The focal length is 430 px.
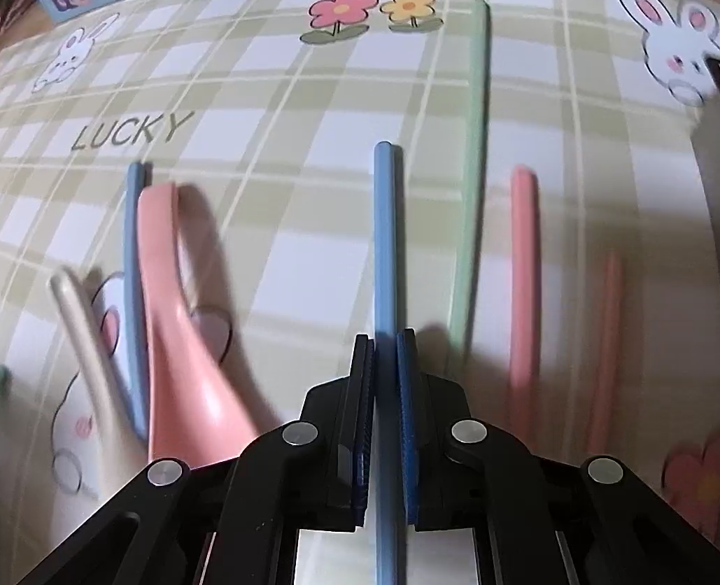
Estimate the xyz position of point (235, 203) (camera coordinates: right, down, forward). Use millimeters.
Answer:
(-50, -34, 165)

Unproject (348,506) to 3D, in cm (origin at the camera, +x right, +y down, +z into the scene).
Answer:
(-0.2, 3.7, 6.8)

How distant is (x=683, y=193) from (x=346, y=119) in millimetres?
143

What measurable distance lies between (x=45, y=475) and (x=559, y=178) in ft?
0.79

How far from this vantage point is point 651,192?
0.13m

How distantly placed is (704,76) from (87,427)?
33.0 cm

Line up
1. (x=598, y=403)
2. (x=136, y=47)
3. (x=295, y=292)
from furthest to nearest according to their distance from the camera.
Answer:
1. (x=136, y=47)
2. (x=295, y=292)
3. (x=598, y=403)

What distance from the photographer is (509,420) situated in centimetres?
11.6

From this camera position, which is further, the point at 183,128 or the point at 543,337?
the point at 183,128

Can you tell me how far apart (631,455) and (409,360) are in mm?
76

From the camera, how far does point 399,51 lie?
185mm

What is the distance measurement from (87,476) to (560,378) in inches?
6.74

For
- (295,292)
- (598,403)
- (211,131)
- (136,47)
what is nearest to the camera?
(598,403)

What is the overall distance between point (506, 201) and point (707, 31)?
0.619 ft

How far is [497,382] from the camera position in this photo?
12.2 centimetres

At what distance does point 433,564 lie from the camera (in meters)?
0.10

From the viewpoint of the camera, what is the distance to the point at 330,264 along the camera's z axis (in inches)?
5.78

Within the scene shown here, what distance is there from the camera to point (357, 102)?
0.17 m

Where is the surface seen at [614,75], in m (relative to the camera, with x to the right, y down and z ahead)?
(0.119, -0.100, 0.158)

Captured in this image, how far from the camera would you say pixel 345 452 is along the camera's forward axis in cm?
7.7

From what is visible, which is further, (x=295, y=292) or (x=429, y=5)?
(x=429, y=5)

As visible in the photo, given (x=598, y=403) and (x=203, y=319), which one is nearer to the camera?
(x=598, y=403)

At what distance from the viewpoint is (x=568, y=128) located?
0.15 m
